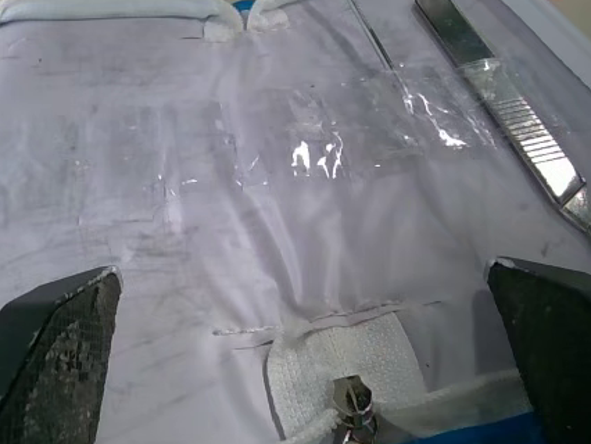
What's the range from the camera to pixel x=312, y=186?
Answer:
I'd say 12.4 centimeters.
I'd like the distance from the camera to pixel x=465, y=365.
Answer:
The depth is 9.7 centimeters.
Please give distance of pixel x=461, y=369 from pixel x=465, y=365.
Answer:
About 0.1 centimeters apart.
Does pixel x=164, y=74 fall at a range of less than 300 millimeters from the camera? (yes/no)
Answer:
Yes
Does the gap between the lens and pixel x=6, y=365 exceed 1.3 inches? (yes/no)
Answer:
Yes
